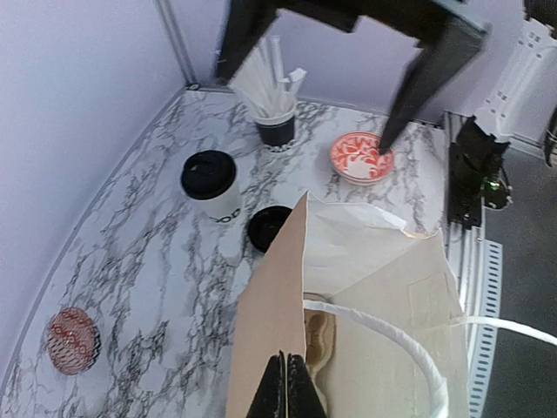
Where along the depth axis is the point at <459, 122>, counting from the camera (meters)? Number only. 0.595
Tell me the depth offset from the point at <393, 367> to the point at <502, 271>. Answer in meters. Number only. 0.180
Is it the point at <432, 14> or the point at <380, 258> that's farther from the camera? point at <380, 258>
What's the depth to the point at <465, 213> (meters)? Number only. 0.461
Between the point at <439, 25> and the point at <465, 213>, how far is it (meters)? Number only. 0.438
